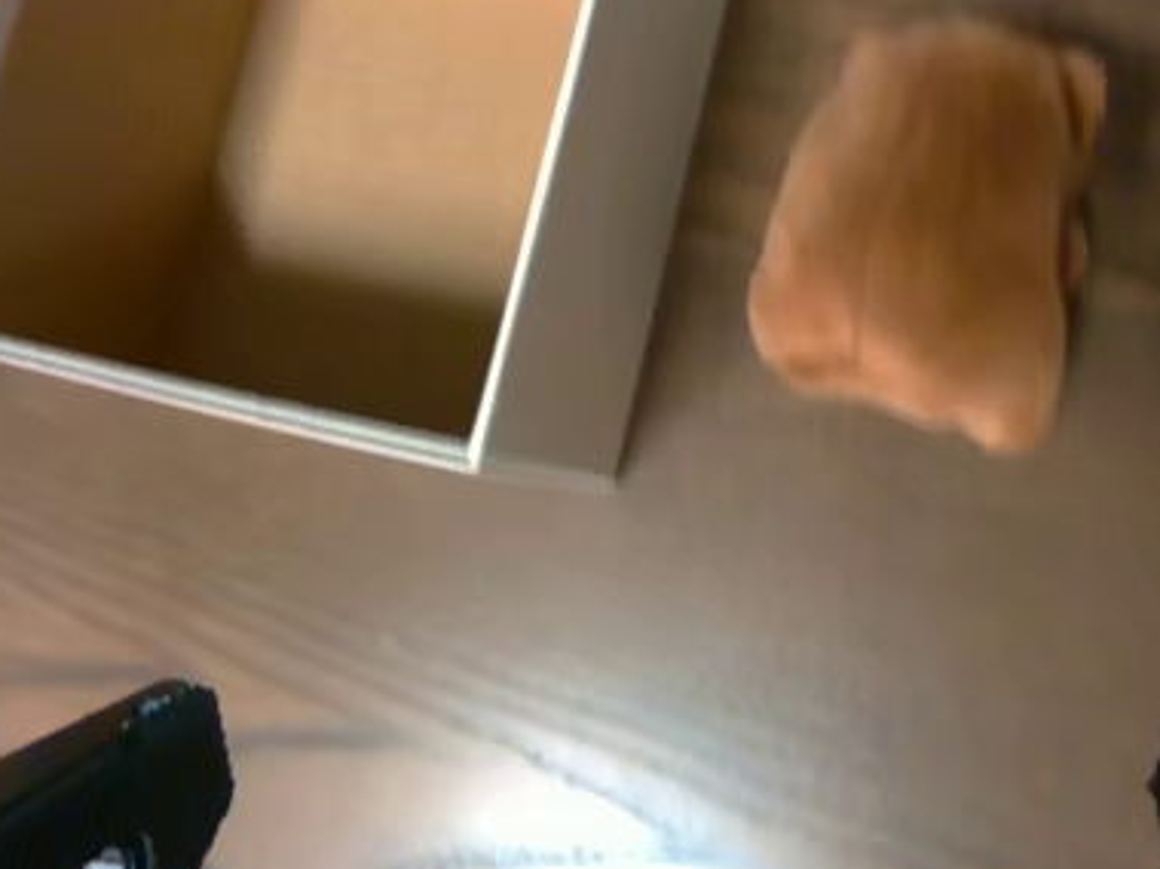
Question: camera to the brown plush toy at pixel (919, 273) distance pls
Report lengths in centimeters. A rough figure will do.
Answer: 23

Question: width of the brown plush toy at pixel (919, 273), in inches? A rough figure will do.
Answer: 3

